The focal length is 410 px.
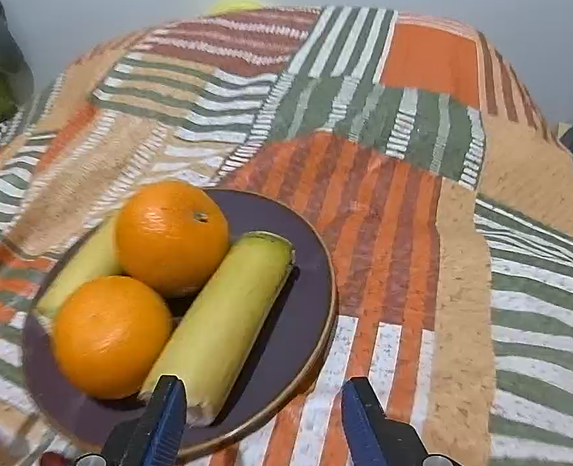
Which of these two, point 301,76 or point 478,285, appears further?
point 301,76

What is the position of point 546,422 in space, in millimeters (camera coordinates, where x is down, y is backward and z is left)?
(90, -160, -135)

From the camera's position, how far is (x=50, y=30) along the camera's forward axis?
1.180 metres

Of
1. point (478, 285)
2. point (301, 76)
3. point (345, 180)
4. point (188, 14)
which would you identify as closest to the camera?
point (478, 285)

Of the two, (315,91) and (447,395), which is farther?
(315,91)

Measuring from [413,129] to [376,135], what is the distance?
0.036 metres

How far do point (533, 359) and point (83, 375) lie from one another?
228mm

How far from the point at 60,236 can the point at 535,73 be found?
1.362 meters

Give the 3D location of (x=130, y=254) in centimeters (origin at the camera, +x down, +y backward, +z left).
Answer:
(1.0, -20.1, 8.1)

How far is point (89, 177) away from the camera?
1.112 feet

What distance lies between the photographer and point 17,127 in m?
0.478

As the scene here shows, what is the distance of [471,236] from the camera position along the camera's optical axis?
267 mm

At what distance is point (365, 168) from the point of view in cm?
33.6

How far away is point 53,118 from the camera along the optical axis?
45.3 centimetres

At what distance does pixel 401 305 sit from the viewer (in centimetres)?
21.8

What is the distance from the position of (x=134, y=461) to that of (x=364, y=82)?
0.419m

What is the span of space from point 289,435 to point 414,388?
6.2 cm

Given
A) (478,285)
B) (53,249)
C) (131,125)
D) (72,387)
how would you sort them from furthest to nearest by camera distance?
(131,125)
(53,249)
(478,285)
(72,387)

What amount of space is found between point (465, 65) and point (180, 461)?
500 mm

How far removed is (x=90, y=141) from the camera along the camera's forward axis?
0.373m

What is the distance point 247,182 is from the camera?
314mm

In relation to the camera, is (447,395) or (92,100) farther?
(92,100)

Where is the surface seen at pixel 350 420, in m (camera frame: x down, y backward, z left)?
(0.050, -0.101, -0.018)
